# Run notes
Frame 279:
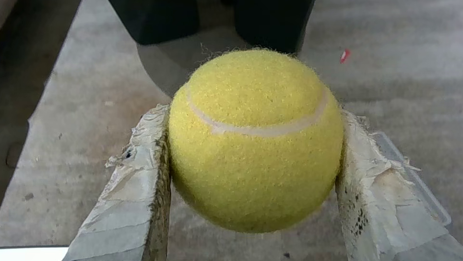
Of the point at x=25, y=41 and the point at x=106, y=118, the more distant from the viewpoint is the point at x=25, y=41.
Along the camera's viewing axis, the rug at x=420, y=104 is 90.7 cm out.
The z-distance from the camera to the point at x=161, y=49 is 111.3 cm.
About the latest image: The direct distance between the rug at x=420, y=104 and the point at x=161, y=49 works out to 85.2 cm.
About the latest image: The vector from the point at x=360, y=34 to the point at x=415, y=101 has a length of 31.8 cm.
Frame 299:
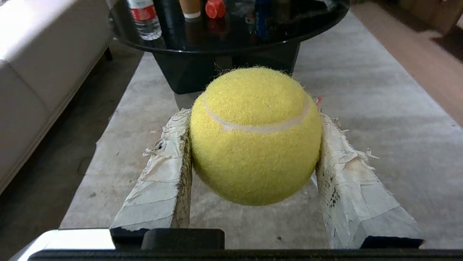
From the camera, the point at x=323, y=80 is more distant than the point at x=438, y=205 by 48.5 cm.
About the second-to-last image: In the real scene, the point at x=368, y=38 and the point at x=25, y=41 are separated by 127.0 cm, point to point.
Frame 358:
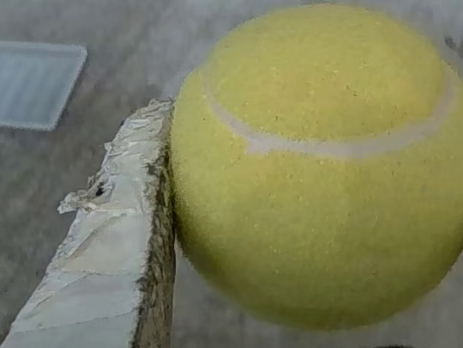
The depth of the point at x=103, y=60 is 103.6 cm.
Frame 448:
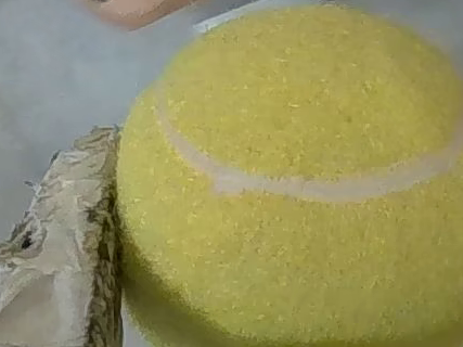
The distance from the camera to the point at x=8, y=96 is 29.6 cm.
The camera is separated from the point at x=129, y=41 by 26.0 cm.
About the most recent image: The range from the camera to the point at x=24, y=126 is 29.9 cm.
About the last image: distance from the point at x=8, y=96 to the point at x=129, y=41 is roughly 6.8 cm
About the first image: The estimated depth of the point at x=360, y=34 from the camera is 109.3 cm.
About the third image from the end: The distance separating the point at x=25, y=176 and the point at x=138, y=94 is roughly 59.9 cm.
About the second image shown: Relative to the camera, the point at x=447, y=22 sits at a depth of 142.5 cm.
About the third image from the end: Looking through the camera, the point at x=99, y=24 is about 126.9 cm away.
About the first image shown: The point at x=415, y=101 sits 91.5 cm from the camera.
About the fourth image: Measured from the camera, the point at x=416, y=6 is 21.3 cm away.
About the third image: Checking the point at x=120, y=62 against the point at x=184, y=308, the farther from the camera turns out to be the point at x=120, y=62.
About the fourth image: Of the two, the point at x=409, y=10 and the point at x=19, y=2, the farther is the point at x=19, y=2.
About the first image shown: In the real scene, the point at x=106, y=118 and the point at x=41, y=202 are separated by 29.5 cm, point to point.
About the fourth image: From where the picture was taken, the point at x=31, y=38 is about 27.7 cm away.
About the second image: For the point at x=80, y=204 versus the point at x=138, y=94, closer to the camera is the point at x=80, y=204.
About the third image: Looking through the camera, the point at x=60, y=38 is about 108.2 cm away.
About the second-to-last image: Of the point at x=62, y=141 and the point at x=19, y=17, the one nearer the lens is the point at x=62, y=141.
